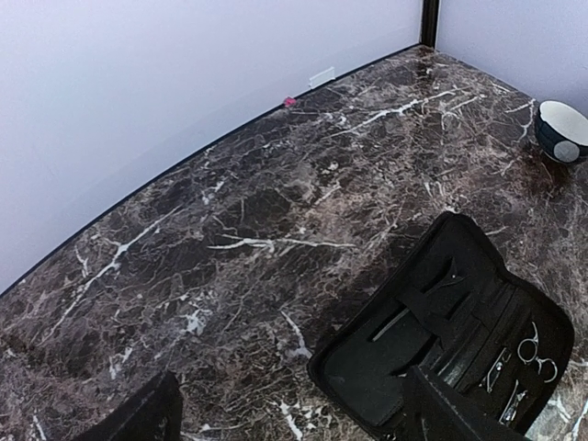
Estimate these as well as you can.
* **range to the scissors at (x=527, y=344) from gripper tips:** 28 cm
* **the black case at (x=452, y=314) offset from the jaw tips along pointing direction:** 14 cm
* **the black case at (x=452, y=314) lateral displacement relative to the gripper:** 15 cm right
